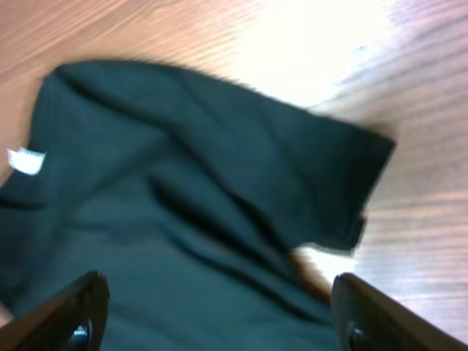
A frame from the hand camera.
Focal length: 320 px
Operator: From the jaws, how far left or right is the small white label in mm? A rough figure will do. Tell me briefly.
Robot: Should be 227 mm to the left.
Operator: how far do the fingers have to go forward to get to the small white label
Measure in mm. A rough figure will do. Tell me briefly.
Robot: Roughly 271 mm.
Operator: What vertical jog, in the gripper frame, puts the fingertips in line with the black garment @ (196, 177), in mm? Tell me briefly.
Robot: You'd move 59 mm down.
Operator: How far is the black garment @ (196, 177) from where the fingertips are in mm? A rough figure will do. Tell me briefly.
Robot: Around 209 mm to the black garment.
